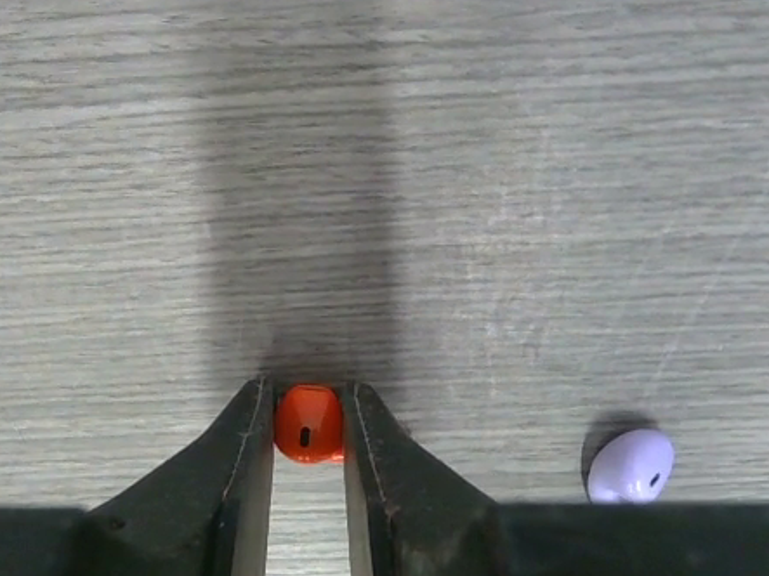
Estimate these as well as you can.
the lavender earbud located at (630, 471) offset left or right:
6.9 centimetres to the right
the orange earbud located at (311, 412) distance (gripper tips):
0.8 centimetres
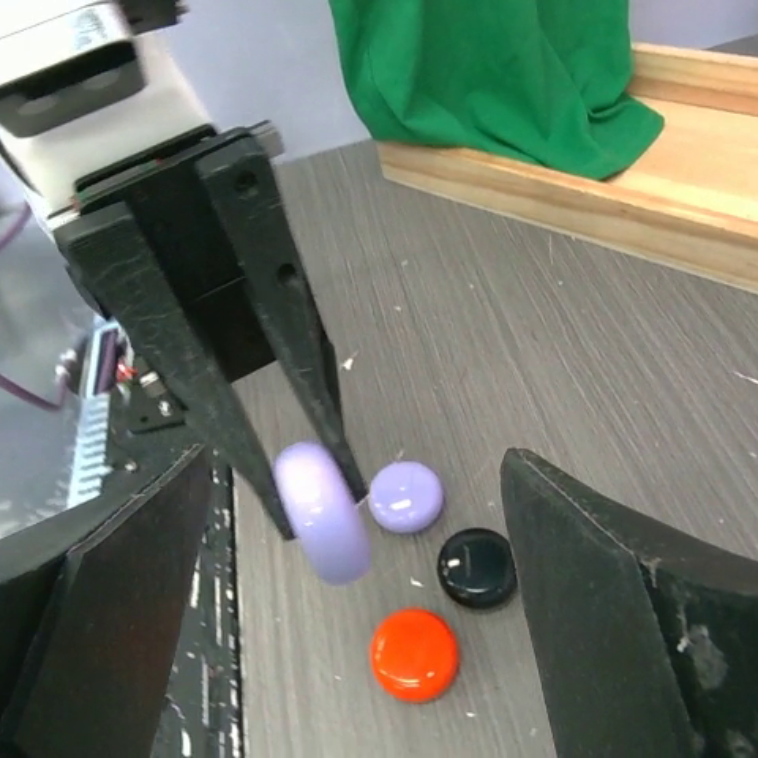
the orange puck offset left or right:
3.1 centimetres to the right
